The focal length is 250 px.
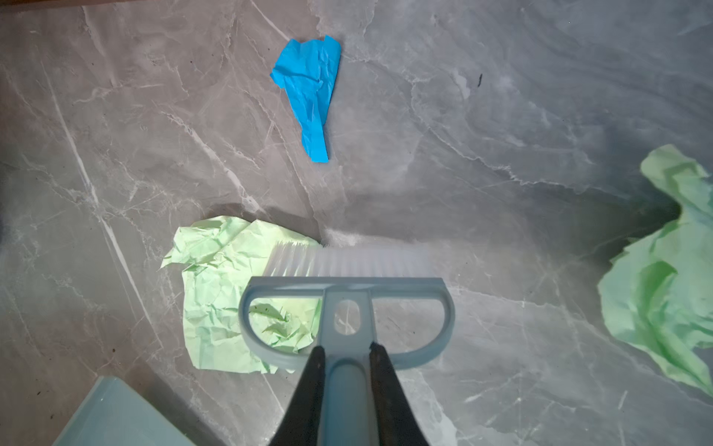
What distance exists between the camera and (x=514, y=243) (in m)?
0.175

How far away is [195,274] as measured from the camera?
203 mm

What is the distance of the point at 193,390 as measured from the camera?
0.201 metres

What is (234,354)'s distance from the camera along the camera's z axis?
192 mm

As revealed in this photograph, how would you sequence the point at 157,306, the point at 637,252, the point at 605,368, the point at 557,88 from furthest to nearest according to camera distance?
1. the point at 157,306
2. the point at 557,88
3. the point at 605,368
4. the point at 637,252

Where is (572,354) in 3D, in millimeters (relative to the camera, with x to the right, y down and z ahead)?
(143, 83, 159)

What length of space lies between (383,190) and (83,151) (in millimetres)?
311

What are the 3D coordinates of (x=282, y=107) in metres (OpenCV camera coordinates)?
(-0.059, -0.091, 0.225)

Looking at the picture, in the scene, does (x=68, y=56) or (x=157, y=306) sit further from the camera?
(x=68, y=56)

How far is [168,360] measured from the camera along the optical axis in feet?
0.685

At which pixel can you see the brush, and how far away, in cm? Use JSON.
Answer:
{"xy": [345, 287], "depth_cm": 12.1}

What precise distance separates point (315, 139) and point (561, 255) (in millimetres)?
192

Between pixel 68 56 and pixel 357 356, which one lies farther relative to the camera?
pixel 68 56

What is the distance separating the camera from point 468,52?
20.1 centimetres

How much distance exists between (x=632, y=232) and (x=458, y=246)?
0.355ft

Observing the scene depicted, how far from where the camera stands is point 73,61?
282 mm

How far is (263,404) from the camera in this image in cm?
19.0

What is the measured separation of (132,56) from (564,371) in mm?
457
